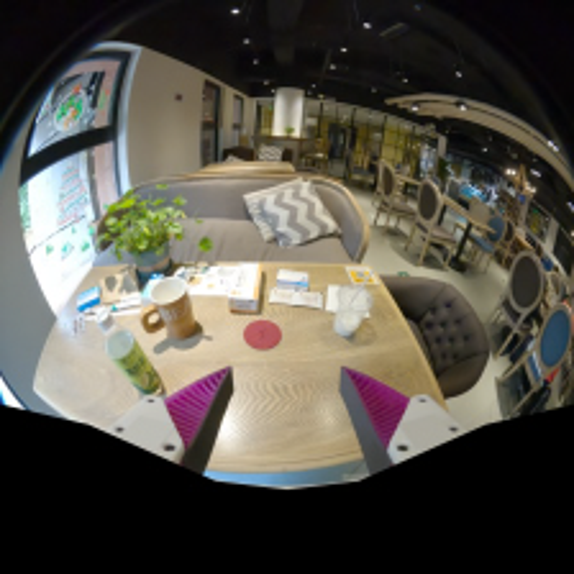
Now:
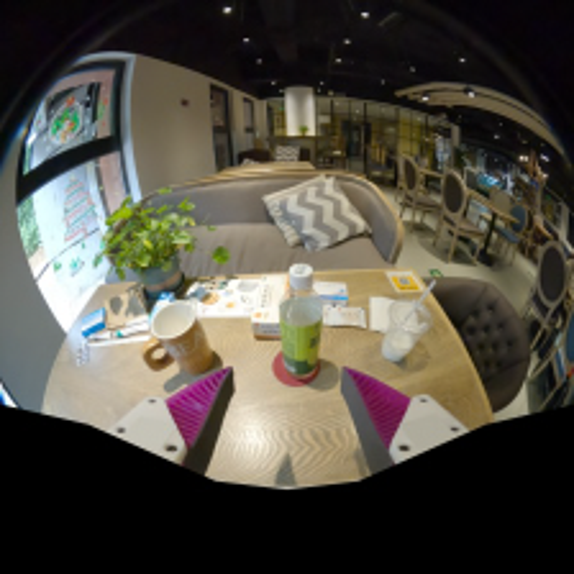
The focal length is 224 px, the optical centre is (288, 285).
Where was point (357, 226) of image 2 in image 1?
[328, 227]
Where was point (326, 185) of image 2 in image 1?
[303, 188]
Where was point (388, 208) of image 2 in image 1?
[358, 212]
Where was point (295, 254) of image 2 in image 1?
[269, 249]
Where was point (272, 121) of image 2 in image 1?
[260, 120]
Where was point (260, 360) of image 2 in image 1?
[233, 328]
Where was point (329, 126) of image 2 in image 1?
[315, 129]
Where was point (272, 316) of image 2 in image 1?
[245, 294]
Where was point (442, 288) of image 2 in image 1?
[400, 285]
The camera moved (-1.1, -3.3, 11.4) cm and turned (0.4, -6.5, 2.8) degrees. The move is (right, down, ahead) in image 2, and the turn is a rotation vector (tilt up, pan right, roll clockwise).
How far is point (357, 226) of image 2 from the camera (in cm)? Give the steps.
In image 1: (328, 227)
Lens distortion: small
Without the rotation = (328, 227) rotated by (-0.4, 6.5, -2.8) degrees = (352, 225)
Disparity in x = 352 - 357 = -5 px, too small to triangulate
Estimated depth ≈ 120.3 cm
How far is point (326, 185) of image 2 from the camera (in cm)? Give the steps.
In image 1: (303, 188)
Lens distortion: too large to triangulate
Estimated depth ≈ 124.2 cm
